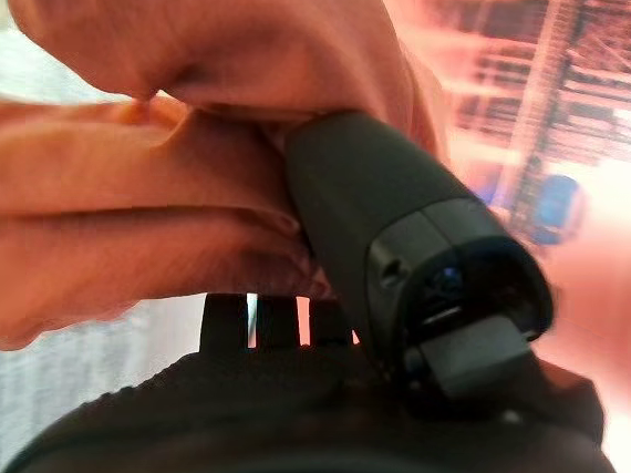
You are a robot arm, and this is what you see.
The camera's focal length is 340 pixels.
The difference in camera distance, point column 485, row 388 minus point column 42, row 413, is -0.906 m.
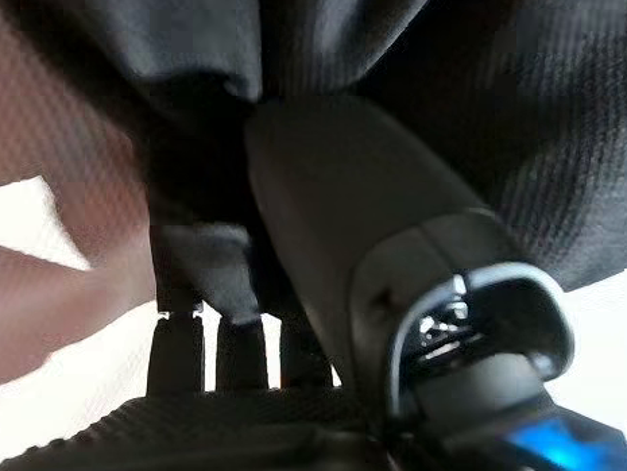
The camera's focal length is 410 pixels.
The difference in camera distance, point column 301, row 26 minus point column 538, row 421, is 0.021 m.
